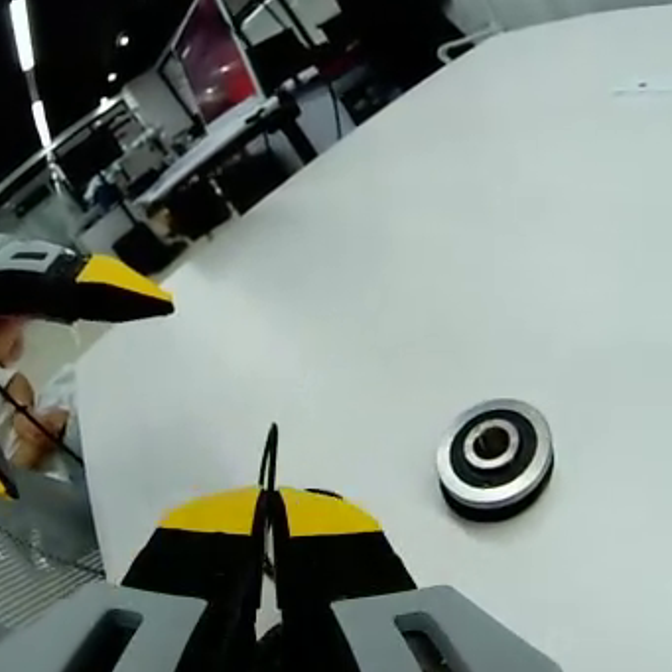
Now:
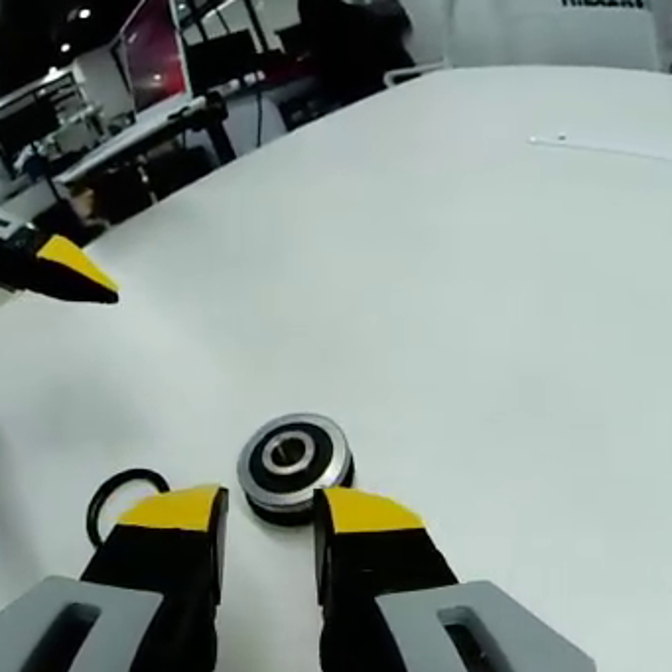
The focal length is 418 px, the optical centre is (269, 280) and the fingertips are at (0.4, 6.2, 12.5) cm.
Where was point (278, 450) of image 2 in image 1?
[479, 441]
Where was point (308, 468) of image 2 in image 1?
[514, 459]
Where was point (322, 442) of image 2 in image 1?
[524, 430]
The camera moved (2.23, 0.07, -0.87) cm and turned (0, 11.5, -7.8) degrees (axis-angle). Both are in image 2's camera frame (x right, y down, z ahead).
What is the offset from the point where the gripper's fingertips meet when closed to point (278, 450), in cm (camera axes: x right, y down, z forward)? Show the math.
Match in image 1: (479, 441)
Lens distortion: too large to triangulate
Depth by eye ~ 14.2 cm
Right of the camera ~ 0.4 cm
Down from the camera ~ 6.1 cm
From the fingertips = (right, down, depth) - fingertips = (0.4, 6.1, 14.2) - (0.4, 6.2, 12.5) = (0.0, -0.1, 1.7) cm
Between the fingers? no
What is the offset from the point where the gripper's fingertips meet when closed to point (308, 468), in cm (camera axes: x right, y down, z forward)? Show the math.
Match in image 1: (514, 459)
Lens distortion: too large to triangulate
Depth by eye ~ 13.1 cm
Right of the camera ~ 1.3 cm
Down from the camera ~ 6.3 cm
From the fingertips = (right, down, depth) - fingertips = (1.3, 6.3, 13.1) - (0.4, 6.2, 12.5) = (0.9, 0.1, 0.6) cm
Between the fingers? maybe
